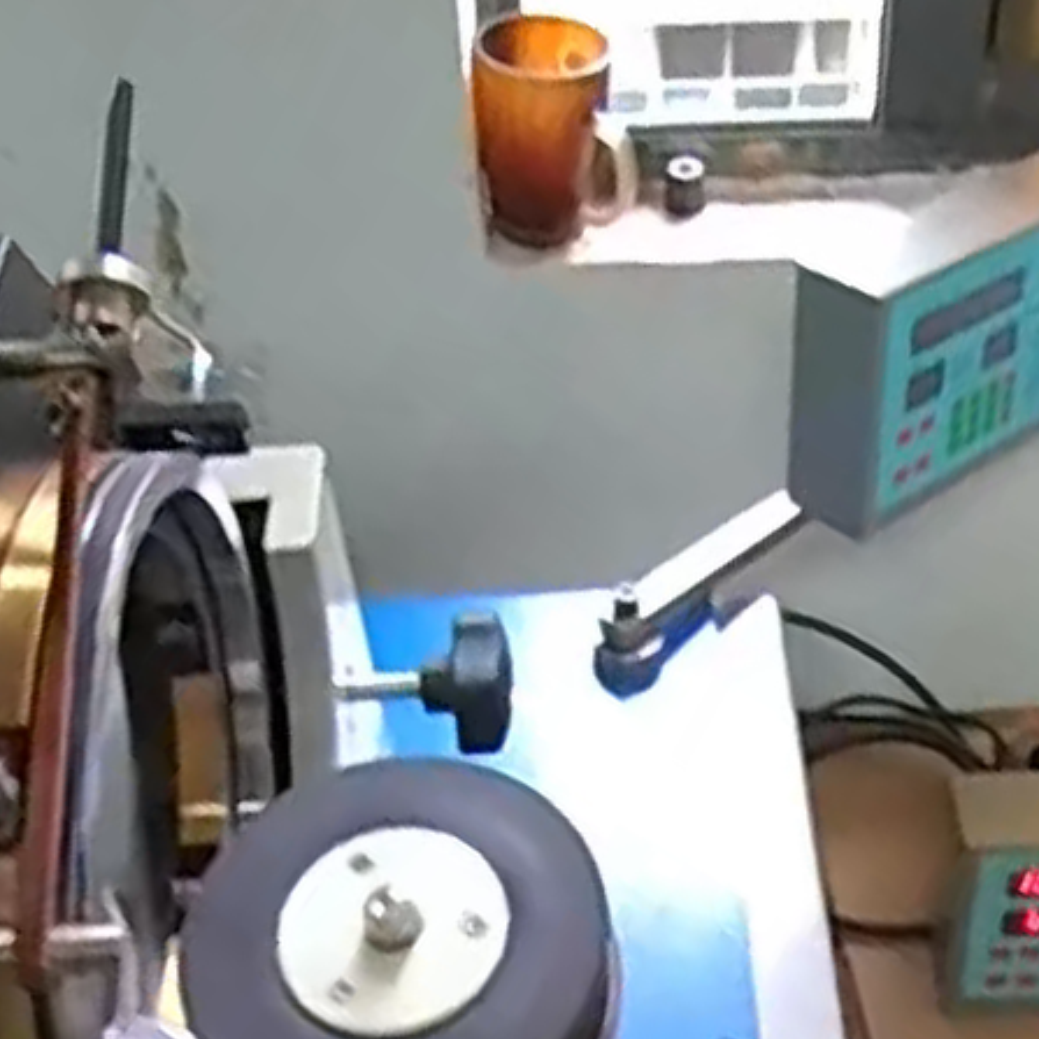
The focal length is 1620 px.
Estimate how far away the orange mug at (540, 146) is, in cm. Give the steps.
Edge pixels: (539, 13), (539, 251)
Real size: about 14.2 cm
Size in pixels = 251 - 13 = 238 px
Distance = focal length * real size / size in pixels = 1620 * 14.2 / 238 = 96.7 cm
